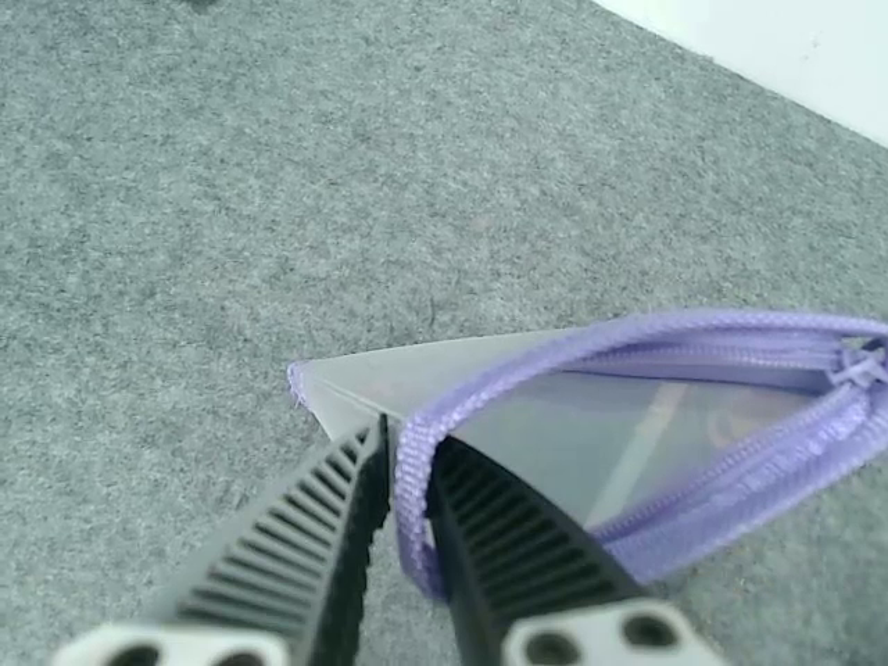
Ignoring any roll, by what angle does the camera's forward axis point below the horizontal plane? ~67 deg
